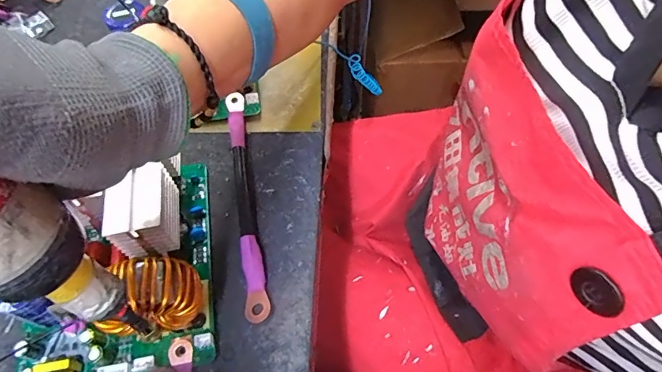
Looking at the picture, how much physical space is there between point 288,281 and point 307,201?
0.209 feet

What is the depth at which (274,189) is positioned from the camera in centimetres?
33.9

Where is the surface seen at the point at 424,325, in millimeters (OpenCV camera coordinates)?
(89, 134, 417)

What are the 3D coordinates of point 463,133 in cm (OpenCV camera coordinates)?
(10.3, -4.0, 33.7)

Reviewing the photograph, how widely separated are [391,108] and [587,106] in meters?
0.70

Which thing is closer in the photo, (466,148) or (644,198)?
(644,198)

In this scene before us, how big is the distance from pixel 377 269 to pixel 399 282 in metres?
0.03

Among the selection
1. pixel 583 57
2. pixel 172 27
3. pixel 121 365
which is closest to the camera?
pixel 172 27

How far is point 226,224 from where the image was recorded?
1.060ft

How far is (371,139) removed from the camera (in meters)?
0.52

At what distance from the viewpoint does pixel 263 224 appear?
32.3 cm

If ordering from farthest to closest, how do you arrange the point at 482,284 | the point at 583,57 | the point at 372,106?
the point at 372,106 → the point at 482,284 → the point at 583,57

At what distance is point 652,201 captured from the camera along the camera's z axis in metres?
0.18

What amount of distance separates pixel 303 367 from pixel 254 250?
83mm

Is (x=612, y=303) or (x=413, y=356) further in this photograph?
(x=413, y=356)

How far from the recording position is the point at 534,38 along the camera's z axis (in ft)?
0.73

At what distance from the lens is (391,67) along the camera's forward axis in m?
0.85

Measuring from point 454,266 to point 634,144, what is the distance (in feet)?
0.57

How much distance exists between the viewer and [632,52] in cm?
18.7

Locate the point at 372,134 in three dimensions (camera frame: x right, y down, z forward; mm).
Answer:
(50, -62, 523)

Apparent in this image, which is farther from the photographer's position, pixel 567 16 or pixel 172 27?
pixel 567 16

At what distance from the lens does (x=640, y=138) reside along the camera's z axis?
0.613 feet

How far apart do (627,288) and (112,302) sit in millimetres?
226
